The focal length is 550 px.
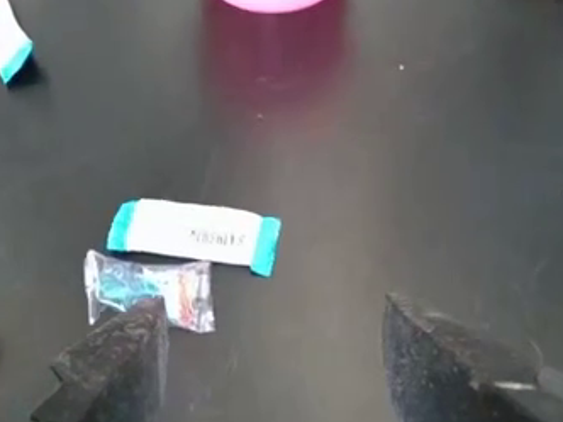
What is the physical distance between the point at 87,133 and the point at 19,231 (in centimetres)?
7.9

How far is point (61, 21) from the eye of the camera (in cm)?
40.3

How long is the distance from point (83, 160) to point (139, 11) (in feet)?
0.452

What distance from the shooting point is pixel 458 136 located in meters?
0.353

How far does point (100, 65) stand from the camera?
0.380 meters

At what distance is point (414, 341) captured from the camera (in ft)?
0.301

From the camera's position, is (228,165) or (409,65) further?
(409,65)

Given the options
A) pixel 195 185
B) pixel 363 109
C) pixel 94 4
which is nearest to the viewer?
pixel 195 185

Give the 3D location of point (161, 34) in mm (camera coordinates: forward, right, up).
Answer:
(395, -87, 127)

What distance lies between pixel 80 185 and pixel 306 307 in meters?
0.156

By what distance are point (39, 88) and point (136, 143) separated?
0.088 meters

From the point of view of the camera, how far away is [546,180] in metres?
0.338

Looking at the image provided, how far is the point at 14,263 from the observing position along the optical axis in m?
0.301

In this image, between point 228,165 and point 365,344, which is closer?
point 365,344

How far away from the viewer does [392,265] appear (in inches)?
12.14

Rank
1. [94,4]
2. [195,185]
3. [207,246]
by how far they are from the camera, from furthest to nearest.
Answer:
[94,4], [195,185], [207,246]

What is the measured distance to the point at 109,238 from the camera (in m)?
0.304

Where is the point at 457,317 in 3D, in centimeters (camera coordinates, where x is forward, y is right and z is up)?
(29.4, 9.0, -5.6)

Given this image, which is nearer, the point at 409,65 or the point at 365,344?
the point at 365,344

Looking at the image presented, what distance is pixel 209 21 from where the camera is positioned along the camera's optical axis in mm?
402

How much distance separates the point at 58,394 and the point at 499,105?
1.162 feet

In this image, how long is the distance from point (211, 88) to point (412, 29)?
0.147 metres

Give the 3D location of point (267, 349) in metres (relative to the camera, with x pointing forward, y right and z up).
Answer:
(0.282, -0.008, -0.071)
